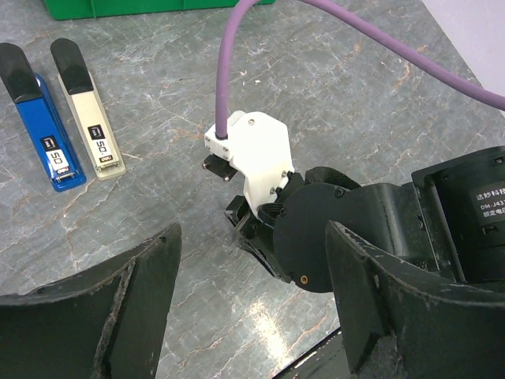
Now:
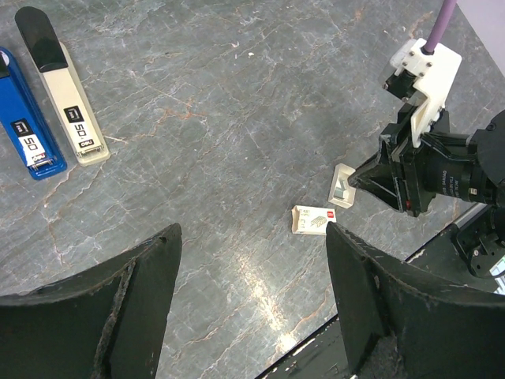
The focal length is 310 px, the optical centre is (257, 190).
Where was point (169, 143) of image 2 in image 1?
[180, 161]
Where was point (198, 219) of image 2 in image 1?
[206, 232]
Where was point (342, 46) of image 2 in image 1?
[342, 75]
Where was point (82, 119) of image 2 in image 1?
[103, 137]
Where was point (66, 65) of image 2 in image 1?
[92, 89]
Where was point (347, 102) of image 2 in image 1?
[347, 126]
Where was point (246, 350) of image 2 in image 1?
[249, 360]
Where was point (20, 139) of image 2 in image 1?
[47, 153]
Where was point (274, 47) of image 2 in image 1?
[279, 76]
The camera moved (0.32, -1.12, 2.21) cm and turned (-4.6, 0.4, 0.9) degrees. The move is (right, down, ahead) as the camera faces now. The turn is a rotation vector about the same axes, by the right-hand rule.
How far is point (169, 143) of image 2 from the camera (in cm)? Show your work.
Match in image 1: (180, 161)
Lens distortion: small
Without the rotation = (180, 161) rotated by (4.6, -0.4, -0.9) degrees = (176, 137)
Disparity in x = 176 - 169 = 7 px, too small to triangulate
Depth ≈ 36.0 cm
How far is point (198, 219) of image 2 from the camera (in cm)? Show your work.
Match in image 1: (206, 232)
Lens distortion: small
Without the rotation = (206, 232) rotated by (4.6, -0.4, -0.9) degrees = (205, 208)
Disparity in y = 208 - 219 = -11 px
Pixels from centre = 208 - 190 = 18 px
Depth = (focal length * move down - pixels from centre * move ahead) / disparity = (310 * (-1.12) - 18 * 2.21) / (-11) = (-347.2 - 39.78) / (-11) = -386.98 / (-11) = 35.2 cm
